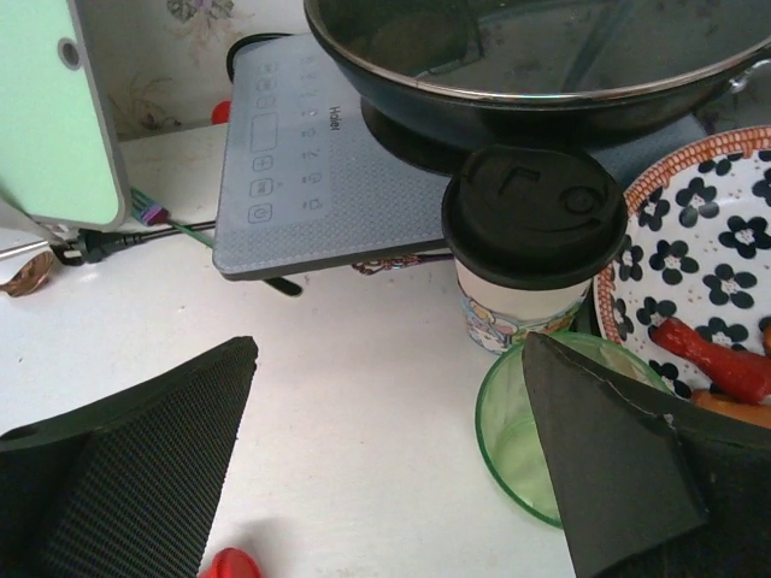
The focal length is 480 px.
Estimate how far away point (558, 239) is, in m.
0.207
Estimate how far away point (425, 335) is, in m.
0.325
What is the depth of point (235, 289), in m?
0.366
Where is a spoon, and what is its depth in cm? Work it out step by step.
Pixel: (30, 277)
Opposite edges: (8, 295), (53, 258)
Size in the image = sqrt((53 - 8)^2 + (295 - 258)^2) = 58 px
Actual size ≈ 4.9 cm
Distance = focal length * actual size / size in the image = 480 * 4.9 / 58 = 40.6 cm
